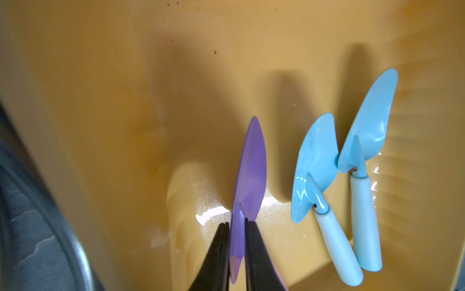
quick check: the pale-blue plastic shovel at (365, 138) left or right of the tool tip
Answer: The pale-blue plastic shovel at (365, 138)? right.
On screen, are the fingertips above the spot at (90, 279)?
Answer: Yes.
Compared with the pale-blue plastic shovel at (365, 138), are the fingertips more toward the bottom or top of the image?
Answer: The fingertips are nearer the bottom of the image than the pale-blue plastic shovel at (365, 138).
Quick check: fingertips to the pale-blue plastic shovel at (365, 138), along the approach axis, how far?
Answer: Looks like 0.086 m.
